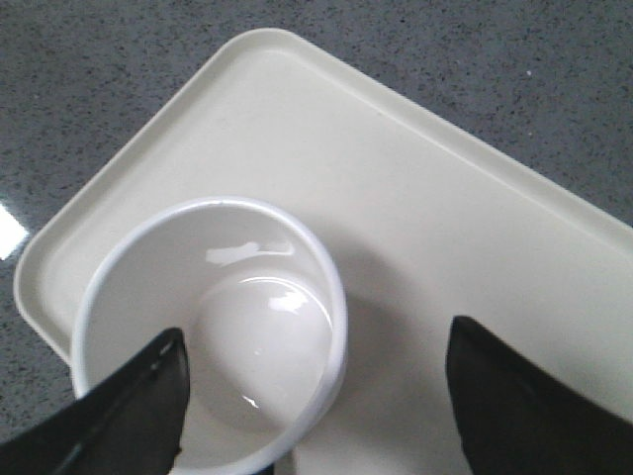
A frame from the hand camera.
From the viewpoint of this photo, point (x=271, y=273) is 0.25 m away.
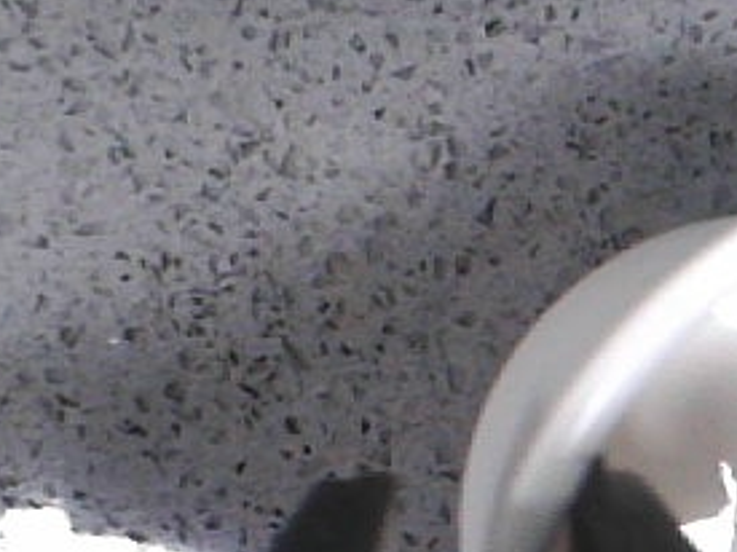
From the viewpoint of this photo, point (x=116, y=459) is 0.19 m away.
